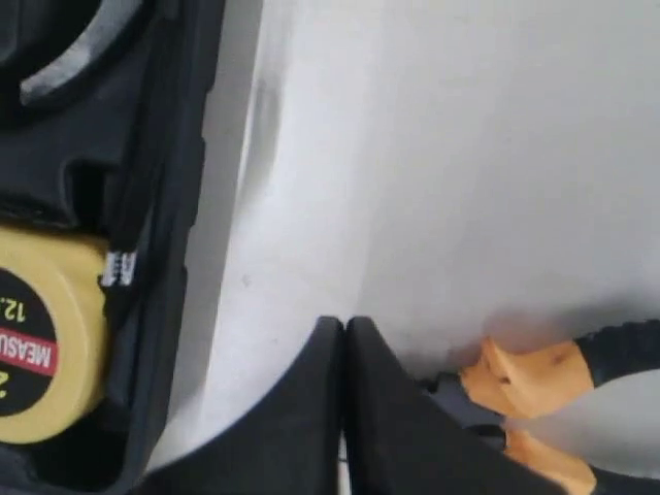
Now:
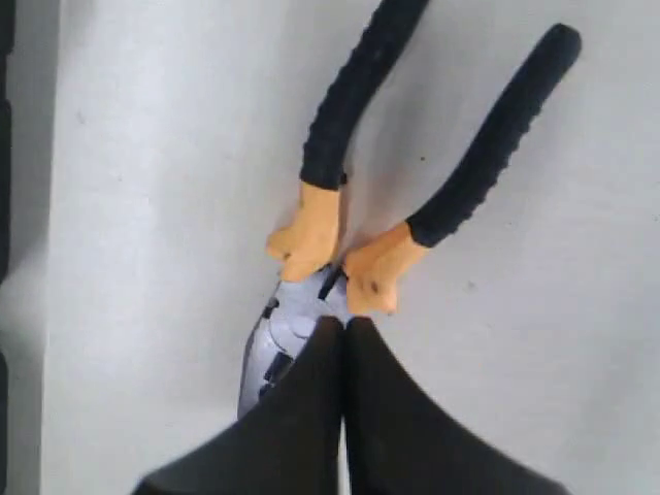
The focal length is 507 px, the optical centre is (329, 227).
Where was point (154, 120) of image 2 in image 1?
[311, 283]
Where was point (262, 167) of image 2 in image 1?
[411, 330]
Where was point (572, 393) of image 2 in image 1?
out of view
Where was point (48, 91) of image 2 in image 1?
[222, 257]
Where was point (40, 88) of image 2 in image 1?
[215, 254]
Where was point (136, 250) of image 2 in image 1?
hidden
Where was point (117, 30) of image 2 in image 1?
[286, 205]
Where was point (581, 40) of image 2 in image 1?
out of view
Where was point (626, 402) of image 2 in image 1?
out of view
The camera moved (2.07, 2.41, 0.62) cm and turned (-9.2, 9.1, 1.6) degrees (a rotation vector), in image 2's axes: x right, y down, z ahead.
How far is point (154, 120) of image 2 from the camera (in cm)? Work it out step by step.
Same point in image 1: (311, 283)
Lens distortion: small
Corrected for the turn = (311, 283) rotated by (9.2, -9.1, -1.6) degrees = (230, 203)
Disparity in y = 203 - 120 = 83 px
Pixels from centre = 203 - 227 = -24 px
Depth = (focal length · move down - pixels from centre · move ahead) / disparity = (507 · 2.41 - (-24) · 0.62) / 83 = (1221.87 - (-14.88)) / 83 = 1236.75 / 83 = 14.9 cm
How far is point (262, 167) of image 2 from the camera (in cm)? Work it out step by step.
Same point in image 1: (411, 330)
Lens distortion: small
Corrected for the turn = (411, 330) rotated by (9.2, -9.1, -1.6) degrees = (330, 245)
Disparity in y = 245 - 167 = 78 px
Pixels from centre = 245 - 227 = 18 px
Depth = (focal length · move down - pixels from centre · move ahead) / disparity = (507 · 2.41 - 18 · 0.62) / 78 = (1221.87 - 11.16) / 78 = 1210.71 / 78 = 15.5 cm
